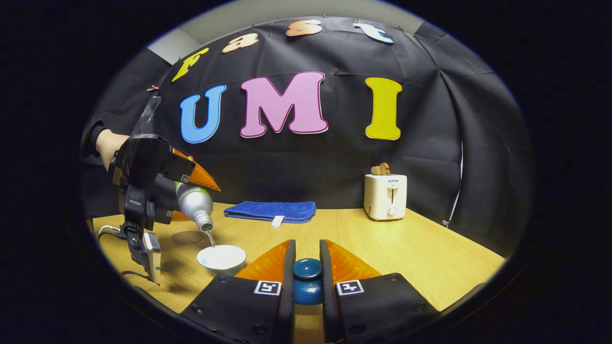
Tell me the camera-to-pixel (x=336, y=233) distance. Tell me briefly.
Estimated at 41.1 centimeters.
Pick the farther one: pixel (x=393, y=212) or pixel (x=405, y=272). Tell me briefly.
Probably pixel (x=393, y=212).
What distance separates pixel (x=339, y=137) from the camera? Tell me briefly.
The camera is 60.3 centimeters from pixel (x=339, y=137).
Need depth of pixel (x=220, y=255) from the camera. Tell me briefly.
Roughly 19.6 centimeters from the viewpoint.
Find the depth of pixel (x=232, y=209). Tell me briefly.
Roughly 60.7 centimeters from the viewpoint.
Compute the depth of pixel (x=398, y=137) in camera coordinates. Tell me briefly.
Depth: 55.0 centimeters.
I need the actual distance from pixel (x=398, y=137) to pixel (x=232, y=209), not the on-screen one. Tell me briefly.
Approximately 80.6 centimeters.
